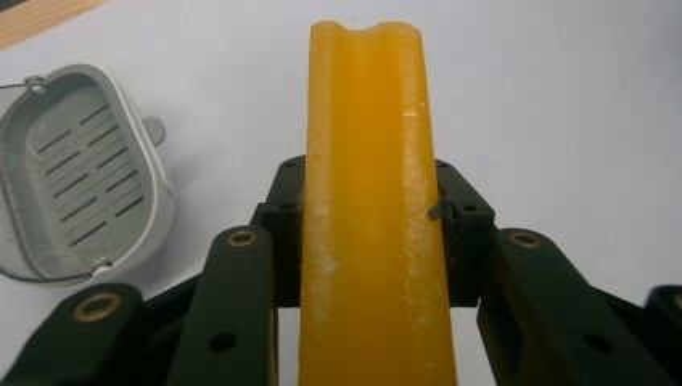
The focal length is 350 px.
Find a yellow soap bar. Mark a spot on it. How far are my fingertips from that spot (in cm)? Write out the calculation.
Where the fingertips would meet: at (356, 178), depth ≈ 10.8 cm
Yellow soap bar: at (375, 309), depth ≈ 7.4 cm
Forward = object depth - fingertip depth = 7.4 - 10.8 = -3.4 cm
Right of the fingertips ≈ 0.3 cm
Down from the fingertips ≈ 2.9 cm
Total distance = sqrt(forward^2 + right^2 + down^2) = sqrt((-3.4)^2 + 0.3^2 + 2.9^2) = 4.5 cm
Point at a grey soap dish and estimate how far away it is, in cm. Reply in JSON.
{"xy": [86, 190], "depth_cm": 19.8}
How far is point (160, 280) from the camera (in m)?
0.215
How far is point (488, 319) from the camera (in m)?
0.078
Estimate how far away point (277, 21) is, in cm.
28.1
